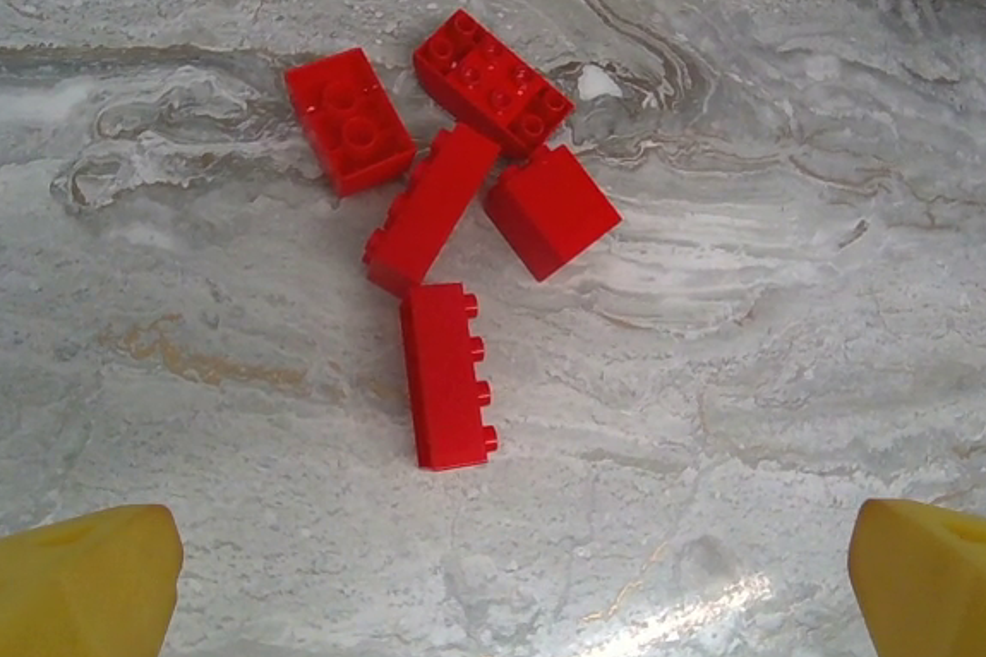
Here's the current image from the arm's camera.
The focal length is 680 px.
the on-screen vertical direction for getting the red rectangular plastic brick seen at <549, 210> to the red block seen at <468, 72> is up
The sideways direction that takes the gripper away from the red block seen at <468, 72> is right.
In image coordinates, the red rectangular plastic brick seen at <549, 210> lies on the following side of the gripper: right.
